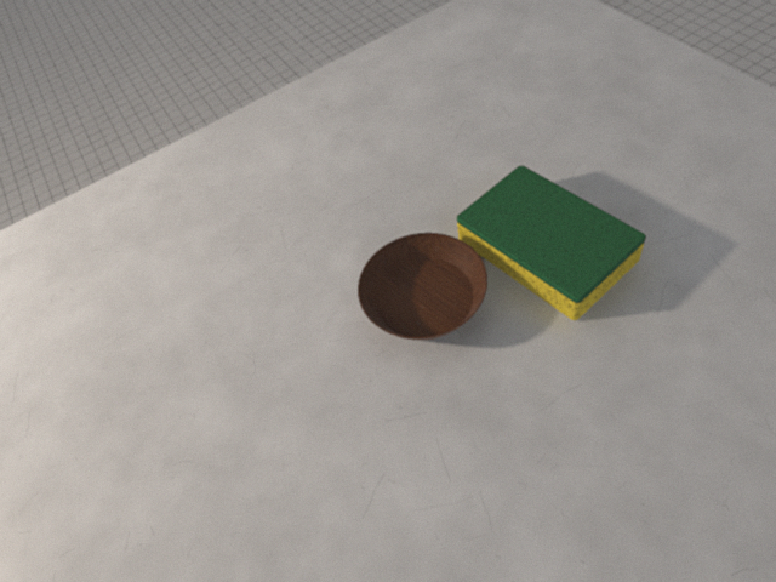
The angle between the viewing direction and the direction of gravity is 37°.
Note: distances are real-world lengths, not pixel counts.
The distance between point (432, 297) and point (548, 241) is 3.6 inches.
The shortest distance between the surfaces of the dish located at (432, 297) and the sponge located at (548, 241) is 0.4 inches.
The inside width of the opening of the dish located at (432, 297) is 3.6 inches.
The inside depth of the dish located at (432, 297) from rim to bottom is 0.7 inches.
